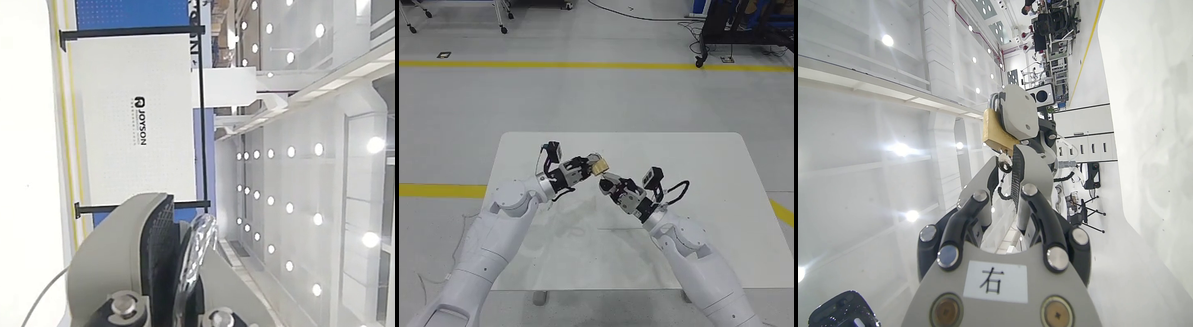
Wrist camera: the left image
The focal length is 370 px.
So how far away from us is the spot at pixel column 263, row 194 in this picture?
11761 millimetres

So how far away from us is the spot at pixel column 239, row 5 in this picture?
12052 millimetres

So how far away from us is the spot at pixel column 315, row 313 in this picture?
9955 millimetres

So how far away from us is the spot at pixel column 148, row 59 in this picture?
3178 millimetres

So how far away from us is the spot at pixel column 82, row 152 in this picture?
3201 millimetres

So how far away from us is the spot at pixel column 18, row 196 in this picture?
501 millimetres

